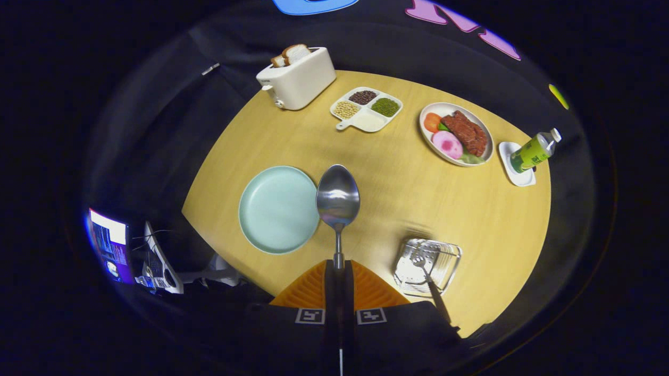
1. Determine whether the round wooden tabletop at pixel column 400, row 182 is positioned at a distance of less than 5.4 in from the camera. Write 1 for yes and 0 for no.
0
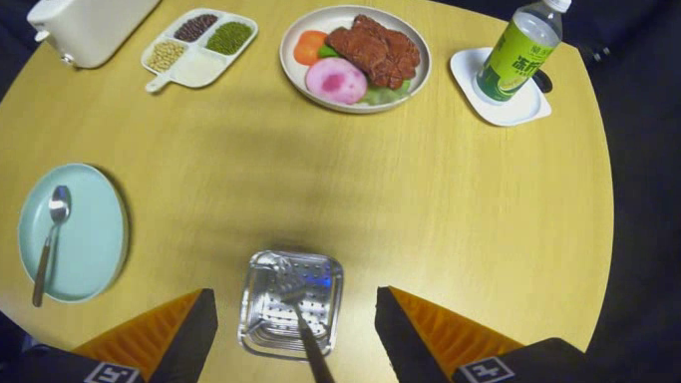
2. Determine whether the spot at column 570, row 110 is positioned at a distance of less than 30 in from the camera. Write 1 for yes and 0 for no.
1
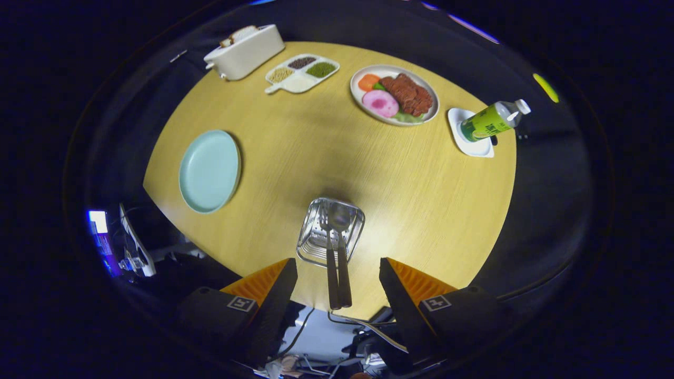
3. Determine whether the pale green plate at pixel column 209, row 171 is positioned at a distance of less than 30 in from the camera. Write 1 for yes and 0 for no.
1
